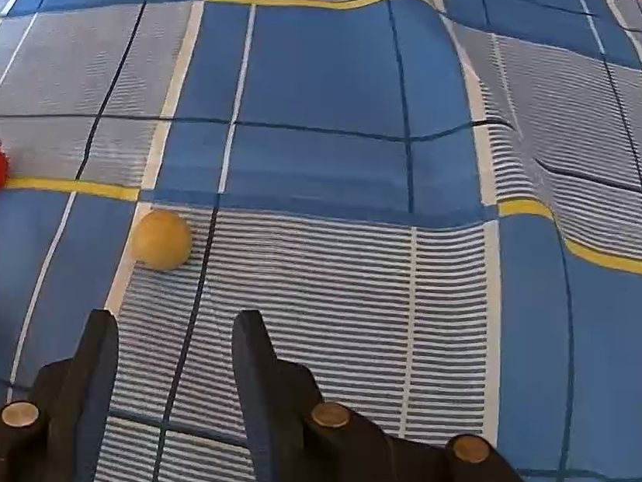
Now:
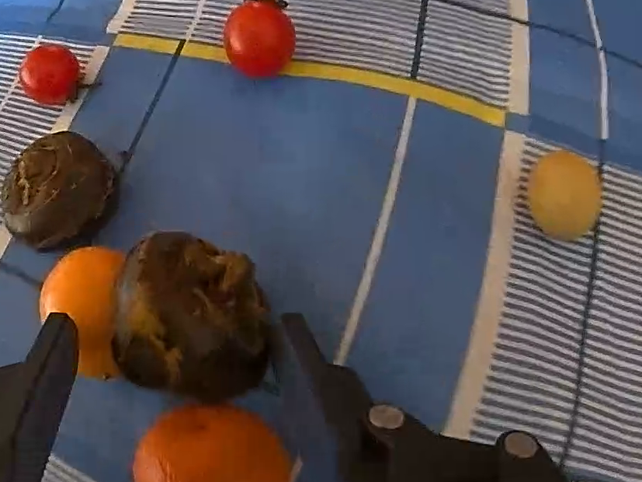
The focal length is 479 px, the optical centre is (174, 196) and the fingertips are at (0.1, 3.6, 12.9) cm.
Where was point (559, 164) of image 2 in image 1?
[150, 221]
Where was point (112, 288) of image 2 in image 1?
out of view
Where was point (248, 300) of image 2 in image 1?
out of view
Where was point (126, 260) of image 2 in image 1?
out of view
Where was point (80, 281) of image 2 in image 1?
out of view
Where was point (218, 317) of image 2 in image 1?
out of view
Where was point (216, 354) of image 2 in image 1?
out of view
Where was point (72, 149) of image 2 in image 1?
out of view
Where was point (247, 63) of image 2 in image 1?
out of view
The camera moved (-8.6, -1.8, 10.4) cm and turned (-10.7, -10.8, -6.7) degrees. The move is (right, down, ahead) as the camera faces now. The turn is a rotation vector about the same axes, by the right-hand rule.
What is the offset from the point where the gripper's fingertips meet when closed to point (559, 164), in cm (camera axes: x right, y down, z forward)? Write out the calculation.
Match in image 1: (150, 221)
Lens distortion: too large to triangulate
Depth ≈ 11.0 cm
Right of the camera ≈ 11.7 cm
Down from the camera ≈ -1.0 cm
From the fingertips = (right, down, depth) - fingertips = (11.7, -1.0, 11.0) - (0.1, 3.6, 12.9) = (11.6, -4.6, -1.9) cm
Would closing now pinch that exact spot? no
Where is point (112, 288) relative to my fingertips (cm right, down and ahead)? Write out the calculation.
Match in image 1: out of view, so can't triangulate
Depth ≈ 12.6 cm
Right of the camera = (x - centre x) · depth / focal length = (112 - 174) · 12.6 / 479 = -1.6 cm
Down from the camera = (y - centre y) · depth / focal length = (288 - 196) · 12.6 / 479 = 2.4 cm
From the fingertips = (right, down, depth) - fingertips = (-1.6, 2.4, 12.6) - (0.1, 3.6, 12.9) = (-1.7, -1.2, -0.3) cm
Would closing now pinch that exact spot? maybe
